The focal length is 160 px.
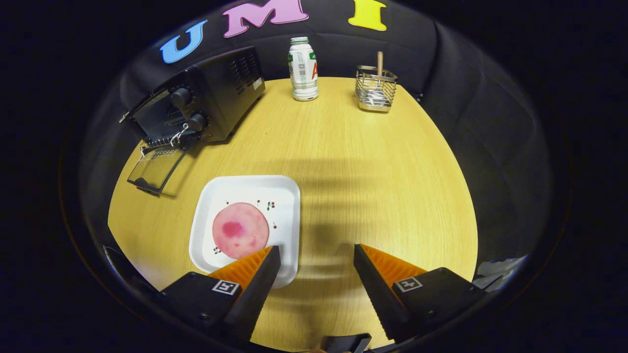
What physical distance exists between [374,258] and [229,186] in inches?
8.65

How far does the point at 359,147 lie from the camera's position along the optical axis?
24.8 centimetres

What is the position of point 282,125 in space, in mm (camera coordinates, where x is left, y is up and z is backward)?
(69, 127, -289)

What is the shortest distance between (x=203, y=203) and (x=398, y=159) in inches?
12.36

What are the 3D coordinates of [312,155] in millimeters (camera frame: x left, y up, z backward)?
(9, 48, -245)

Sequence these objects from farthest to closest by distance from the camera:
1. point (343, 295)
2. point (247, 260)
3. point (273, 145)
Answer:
point (273, 145), point (343, 295), point (247, 260)

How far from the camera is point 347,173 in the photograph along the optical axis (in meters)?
0.23

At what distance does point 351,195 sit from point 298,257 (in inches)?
4.38

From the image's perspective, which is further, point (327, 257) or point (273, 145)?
point (273, 145)

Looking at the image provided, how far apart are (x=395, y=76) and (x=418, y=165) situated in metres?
0.22

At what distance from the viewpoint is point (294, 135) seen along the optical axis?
27.2 cm

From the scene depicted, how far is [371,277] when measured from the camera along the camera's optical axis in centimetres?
9.1

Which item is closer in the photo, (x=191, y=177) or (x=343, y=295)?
(x=343, y=295)

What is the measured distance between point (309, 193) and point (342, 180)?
0.05m

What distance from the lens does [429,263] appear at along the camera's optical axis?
6.00 inches

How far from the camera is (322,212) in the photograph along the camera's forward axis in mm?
200

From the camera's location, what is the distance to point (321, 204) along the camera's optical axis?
0.21 meters

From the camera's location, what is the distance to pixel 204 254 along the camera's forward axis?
166mm

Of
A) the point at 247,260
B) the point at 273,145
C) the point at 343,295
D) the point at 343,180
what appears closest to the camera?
the point at 247,260

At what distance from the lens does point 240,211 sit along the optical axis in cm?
19.9

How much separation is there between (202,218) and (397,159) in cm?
31.9

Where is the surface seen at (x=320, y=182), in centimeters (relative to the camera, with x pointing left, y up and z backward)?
(-0.3, 0.1, -22.1)

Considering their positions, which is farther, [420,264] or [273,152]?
[273,152]
